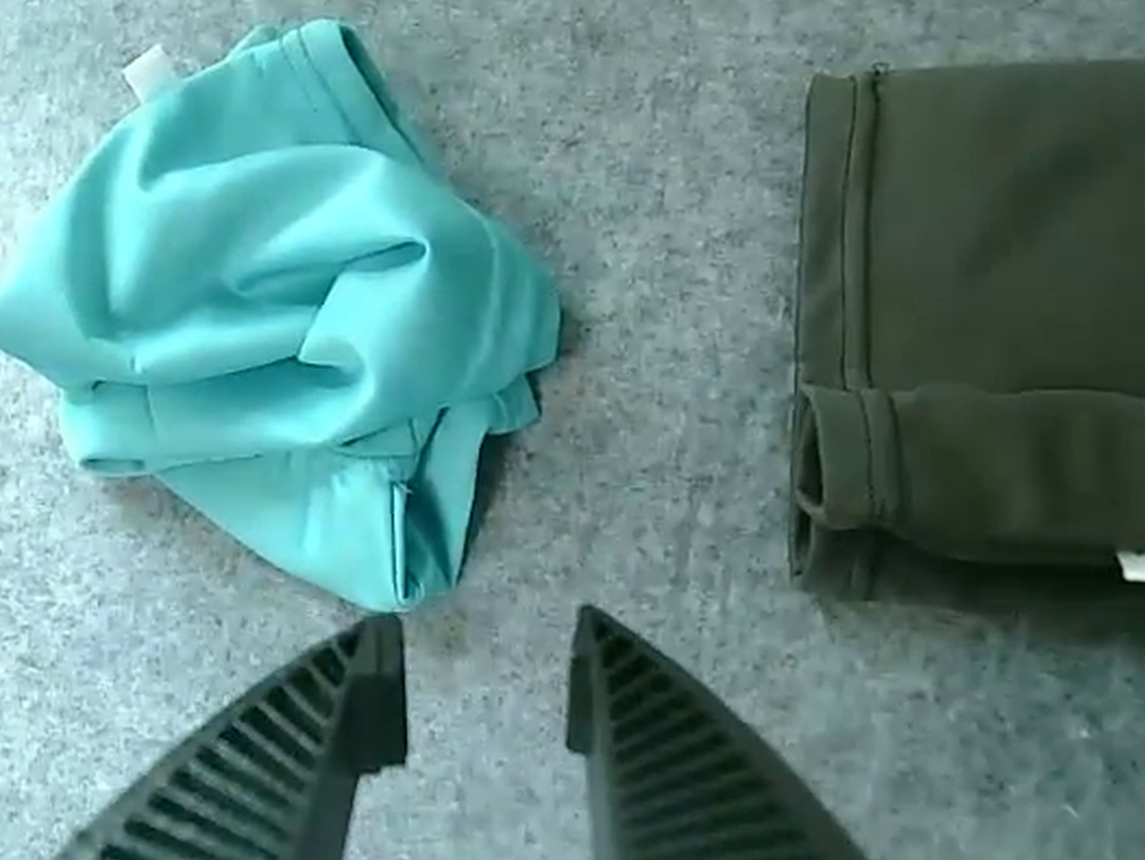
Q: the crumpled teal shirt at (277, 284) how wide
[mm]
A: 156 mm.
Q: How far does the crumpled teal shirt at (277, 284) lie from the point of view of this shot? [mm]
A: 285 mm.
